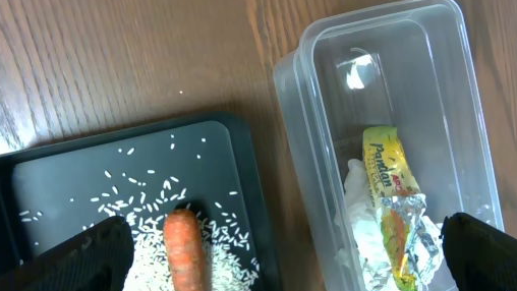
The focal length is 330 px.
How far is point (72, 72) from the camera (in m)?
0.249
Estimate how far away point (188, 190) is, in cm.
27.6
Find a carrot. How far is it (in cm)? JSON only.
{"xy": [182, 236], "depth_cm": 24.9}
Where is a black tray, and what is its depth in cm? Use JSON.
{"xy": [25, 180], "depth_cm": 23.9}
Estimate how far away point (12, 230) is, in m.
0.237
